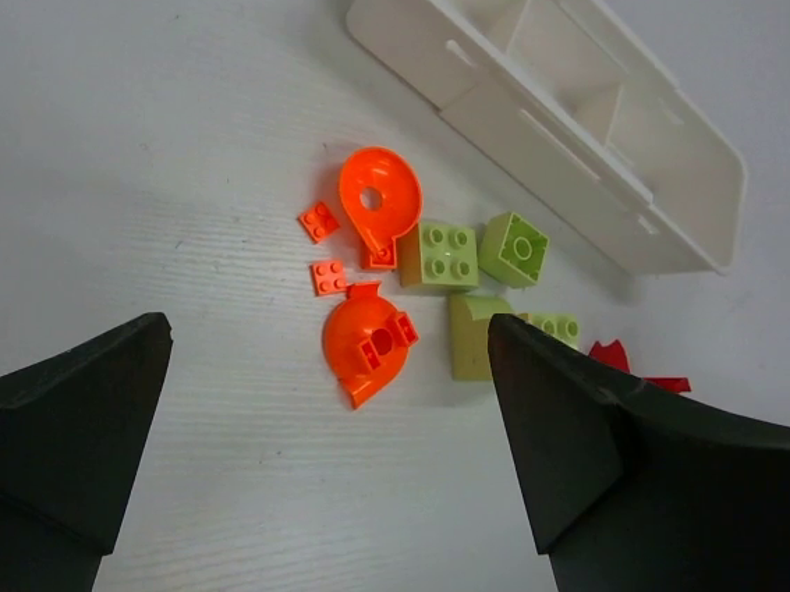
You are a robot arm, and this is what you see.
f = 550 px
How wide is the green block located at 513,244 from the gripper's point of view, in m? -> 0.038 m
